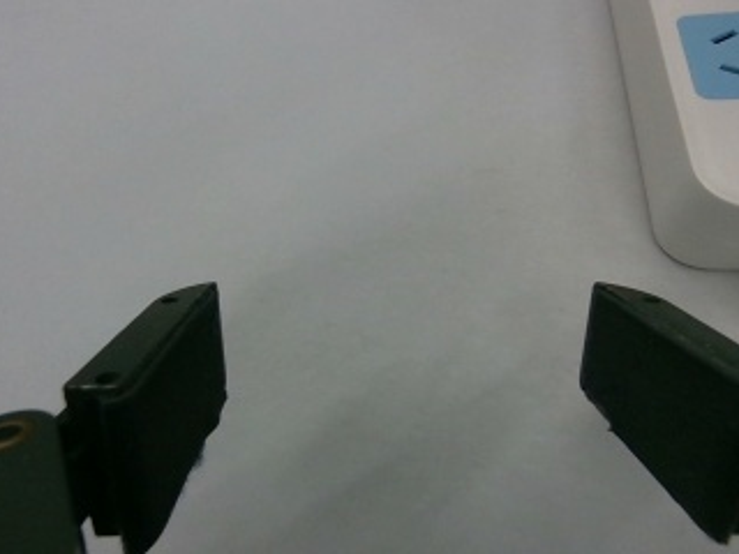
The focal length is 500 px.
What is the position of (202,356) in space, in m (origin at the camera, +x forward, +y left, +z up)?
(0.086, 0.029, -0.014)

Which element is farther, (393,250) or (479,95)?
(479,95)

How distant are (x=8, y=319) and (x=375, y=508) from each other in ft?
0.44

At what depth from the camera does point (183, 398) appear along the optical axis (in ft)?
0.26

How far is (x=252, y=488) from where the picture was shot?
4.99 inches

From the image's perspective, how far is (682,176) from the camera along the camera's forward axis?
4.93 inches

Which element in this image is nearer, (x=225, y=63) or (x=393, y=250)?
(x=393, y=250)

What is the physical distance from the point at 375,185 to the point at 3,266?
133mm

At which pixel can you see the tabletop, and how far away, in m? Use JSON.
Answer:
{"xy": [280, 139], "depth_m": 0.186}

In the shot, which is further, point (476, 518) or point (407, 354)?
point (407, 354)

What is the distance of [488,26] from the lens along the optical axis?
20.2 centimetres

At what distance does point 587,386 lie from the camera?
9.7cm

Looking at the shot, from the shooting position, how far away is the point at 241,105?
0.651 ft

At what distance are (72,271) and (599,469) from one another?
0.17 metres

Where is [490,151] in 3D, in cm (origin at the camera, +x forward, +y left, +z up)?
(17.1, -4.1, 4.3)

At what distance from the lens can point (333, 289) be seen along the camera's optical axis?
152mm

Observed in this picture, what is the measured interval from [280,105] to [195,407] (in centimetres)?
14.4

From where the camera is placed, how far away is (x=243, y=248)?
6.46 inches
